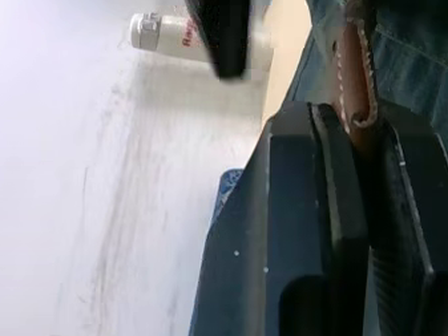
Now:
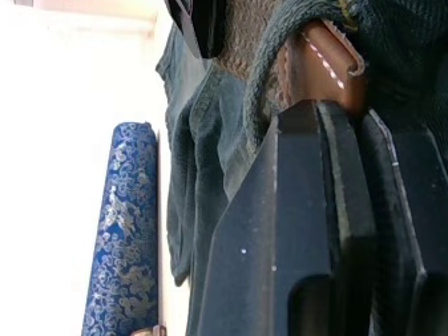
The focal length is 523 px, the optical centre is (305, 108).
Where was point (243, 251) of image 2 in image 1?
on the gripper
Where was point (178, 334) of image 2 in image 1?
out of view
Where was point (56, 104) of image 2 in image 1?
[169, 146]
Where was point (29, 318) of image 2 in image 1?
out of view
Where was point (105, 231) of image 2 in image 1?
hidden
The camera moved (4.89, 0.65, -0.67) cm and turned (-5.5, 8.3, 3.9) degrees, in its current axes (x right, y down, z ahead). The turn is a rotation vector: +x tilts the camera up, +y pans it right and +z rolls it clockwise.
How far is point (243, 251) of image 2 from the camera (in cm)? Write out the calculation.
Match in image 1: it moves with the camera, so can't triangulate
Depth ≈ 6.1 cm
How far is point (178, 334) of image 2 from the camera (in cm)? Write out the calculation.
Match in image 1: out of view, so can't triangulate
Depth ≈ 50.5 cm
